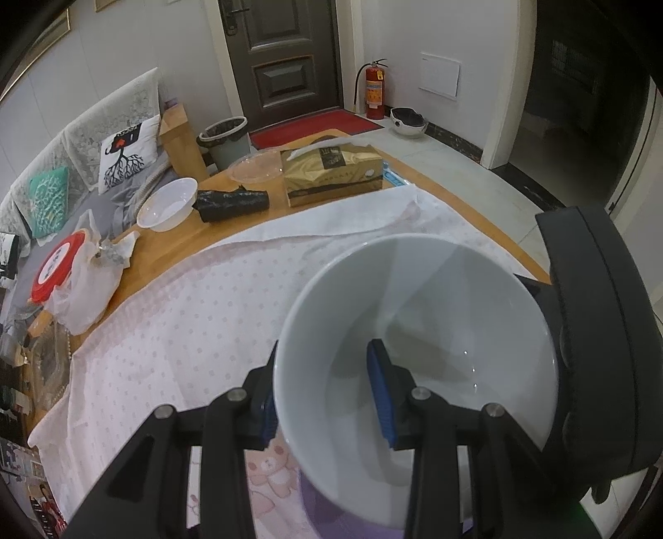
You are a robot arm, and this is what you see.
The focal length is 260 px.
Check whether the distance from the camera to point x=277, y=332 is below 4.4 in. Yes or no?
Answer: no
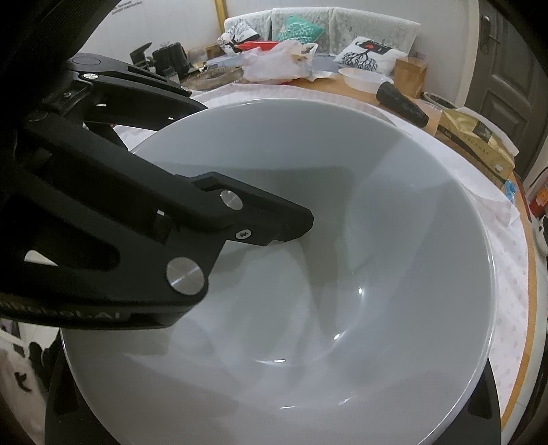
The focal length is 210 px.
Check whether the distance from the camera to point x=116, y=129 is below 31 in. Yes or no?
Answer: yes
